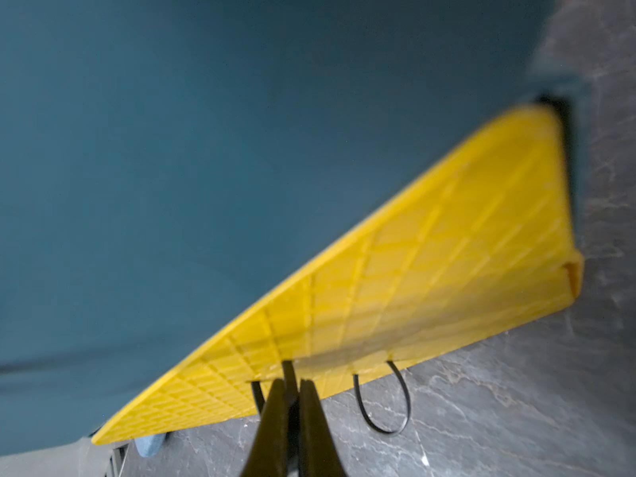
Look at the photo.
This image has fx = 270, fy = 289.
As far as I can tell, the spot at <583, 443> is 0.122 meters from the camera.
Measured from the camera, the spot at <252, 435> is 0.247 meters away.
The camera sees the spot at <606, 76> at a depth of 0.151 meters.
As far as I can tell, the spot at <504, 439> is 0.137 meters from the camera.
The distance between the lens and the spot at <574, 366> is 0.129 meters.
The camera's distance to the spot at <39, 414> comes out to 0.070 meters.
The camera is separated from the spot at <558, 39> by 0.170 meters.
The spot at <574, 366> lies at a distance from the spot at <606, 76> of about 0.137 meters.
